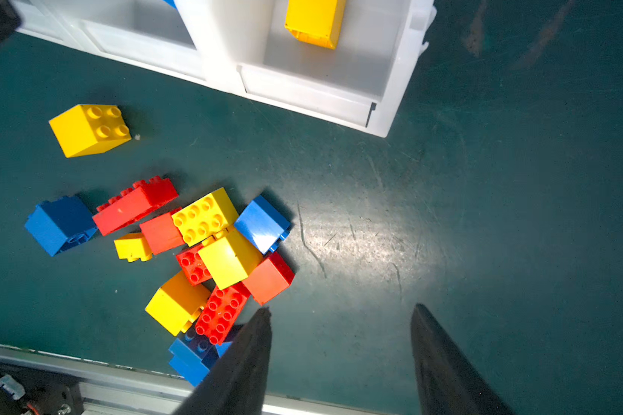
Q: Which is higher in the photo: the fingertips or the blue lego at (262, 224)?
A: The blue lego at (262, 224).
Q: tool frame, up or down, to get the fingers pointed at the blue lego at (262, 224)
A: Down.
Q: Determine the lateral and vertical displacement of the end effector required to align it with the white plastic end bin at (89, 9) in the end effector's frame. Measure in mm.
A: Left: 182 mm, up: 114 mm.
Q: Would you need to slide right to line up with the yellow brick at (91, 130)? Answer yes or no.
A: No.
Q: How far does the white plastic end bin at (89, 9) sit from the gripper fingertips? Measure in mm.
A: Roughly 266 mm.
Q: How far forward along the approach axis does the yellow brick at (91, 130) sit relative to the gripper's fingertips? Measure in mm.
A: Roughly 149 mm.
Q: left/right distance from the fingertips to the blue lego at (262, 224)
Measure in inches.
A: Left: 2.5 in.
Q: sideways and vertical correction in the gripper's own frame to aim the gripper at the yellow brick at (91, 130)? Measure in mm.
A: Left: 208 mm, up: 31 mm.
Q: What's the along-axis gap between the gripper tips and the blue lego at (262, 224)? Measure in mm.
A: Roughly 125 mm.
